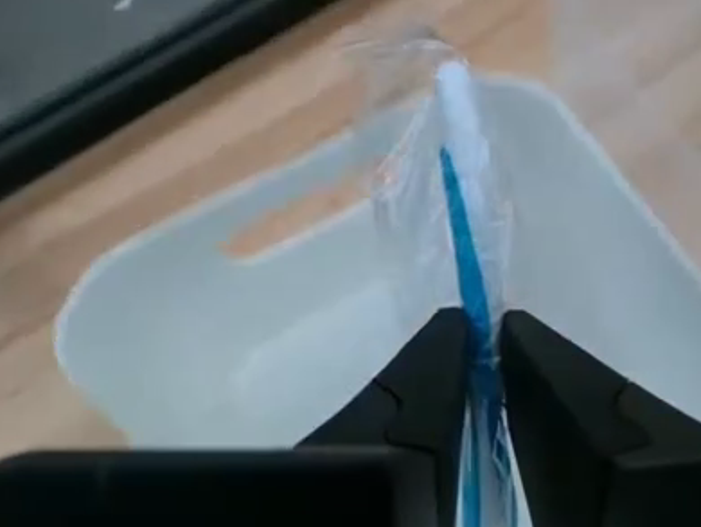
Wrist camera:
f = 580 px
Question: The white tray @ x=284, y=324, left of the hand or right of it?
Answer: left

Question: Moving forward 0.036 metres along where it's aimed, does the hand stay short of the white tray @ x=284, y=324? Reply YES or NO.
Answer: YES

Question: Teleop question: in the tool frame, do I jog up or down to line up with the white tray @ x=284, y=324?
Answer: down

